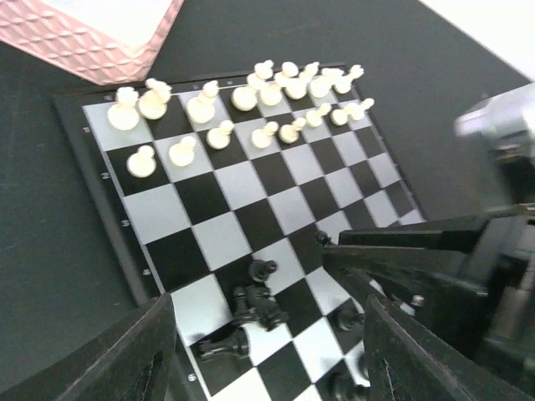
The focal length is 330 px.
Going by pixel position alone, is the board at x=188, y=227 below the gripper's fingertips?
no
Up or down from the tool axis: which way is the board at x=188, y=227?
down
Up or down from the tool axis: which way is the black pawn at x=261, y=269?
down
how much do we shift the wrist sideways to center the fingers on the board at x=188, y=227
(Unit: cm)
left 5.4 cm
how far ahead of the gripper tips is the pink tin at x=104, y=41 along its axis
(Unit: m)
0.143 m
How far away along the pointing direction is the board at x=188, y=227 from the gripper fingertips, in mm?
110 mm
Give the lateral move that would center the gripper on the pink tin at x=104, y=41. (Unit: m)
left 0.101 m
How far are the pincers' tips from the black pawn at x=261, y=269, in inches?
4.9 in
